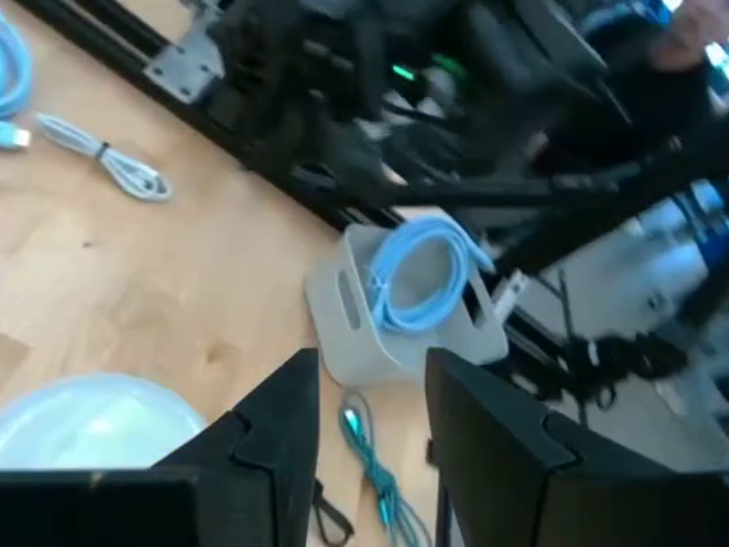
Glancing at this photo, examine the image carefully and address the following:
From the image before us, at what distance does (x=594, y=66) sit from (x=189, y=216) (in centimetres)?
34.2

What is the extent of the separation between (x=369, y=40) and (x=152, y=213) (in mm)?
246

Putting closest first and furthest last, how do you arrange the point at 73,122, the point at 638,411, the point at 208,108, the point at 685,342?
the point at 73,122
the point at 208,108
the point at 685,342
the point at 638,411

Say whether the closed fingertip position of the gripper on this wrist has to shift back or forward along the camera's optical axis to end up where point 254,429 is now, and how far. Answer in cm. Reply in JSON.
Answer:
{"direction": "back", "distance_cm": 4.2}

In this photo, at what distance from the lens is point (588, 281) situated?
335.5 centimetres

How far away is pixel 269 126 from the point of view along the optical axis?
37.3cm

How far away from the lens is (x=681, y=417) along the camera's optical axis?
3215 mm

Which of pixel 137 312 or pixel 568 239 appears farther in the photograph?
pixel 568 239

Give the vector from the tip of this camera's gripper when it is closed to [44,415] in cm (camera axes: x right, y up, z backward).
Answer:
(-11.1, -2.9, -4.9)

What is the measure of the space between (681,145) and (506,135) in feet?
0.91

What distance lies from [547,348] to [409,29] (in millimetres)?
558

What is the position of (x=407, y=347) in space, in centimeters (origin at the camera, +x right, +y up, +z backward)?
(4.7, -8.2, -55.3)

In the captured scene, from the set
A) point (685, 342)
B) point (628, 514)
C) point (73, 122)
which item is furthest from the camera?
point (685, 342)

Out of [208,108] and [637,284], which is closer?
[208,108]

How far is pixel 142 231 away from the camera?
1.335 ft

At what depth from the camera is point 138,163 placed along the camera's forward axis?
0.43m

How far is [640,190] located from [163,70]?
48.3 cm

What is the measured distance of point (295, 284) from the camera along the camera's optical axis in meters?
0.49

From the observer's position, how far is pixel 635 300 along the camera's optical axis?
3.72 m

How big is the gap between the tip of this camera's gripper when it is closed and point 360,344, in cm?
33.0

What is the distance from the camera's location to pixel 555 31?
266 mm

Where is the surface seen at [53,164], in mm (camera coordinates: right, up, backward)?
(-254, 89, -381)

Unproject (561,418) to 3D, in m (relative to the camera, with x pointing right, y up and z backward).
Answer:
(0.029, -0.021, -0.074)

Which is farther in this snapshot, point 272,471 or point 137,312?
point 137,312

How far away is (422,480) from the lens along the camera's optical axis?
0.48m

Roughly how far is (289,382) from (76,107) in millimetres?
451

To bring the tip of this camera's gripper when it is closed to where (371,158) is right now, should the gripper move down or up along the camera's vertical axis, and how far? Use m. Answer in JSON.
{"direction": "up", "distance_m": 0.089}
